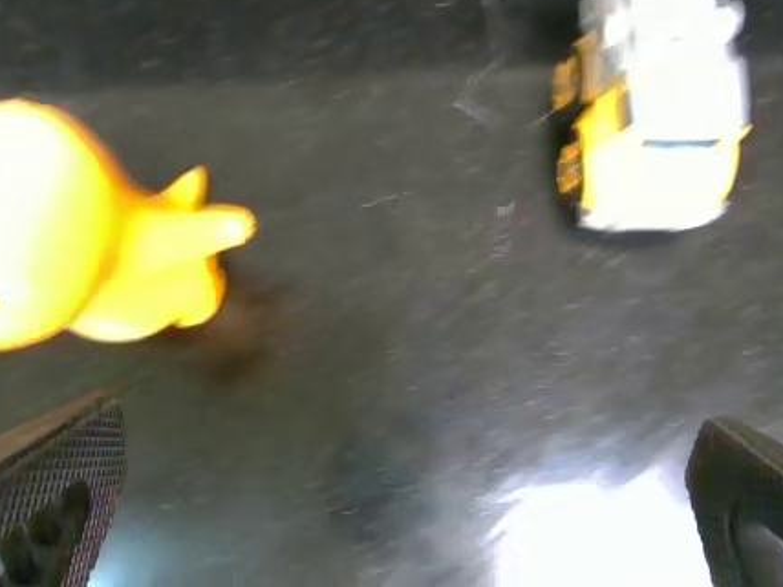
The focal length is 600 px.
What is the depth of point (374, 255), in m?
0.274
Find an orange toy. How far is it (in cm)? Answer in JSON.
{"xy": [15, 245], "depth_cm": 15.3}
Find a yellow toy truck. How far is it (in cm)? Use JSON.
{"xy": [650, 96], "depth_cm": 21.8}
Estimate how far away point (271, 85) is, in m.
0.303
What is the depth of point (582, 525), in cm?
23.5
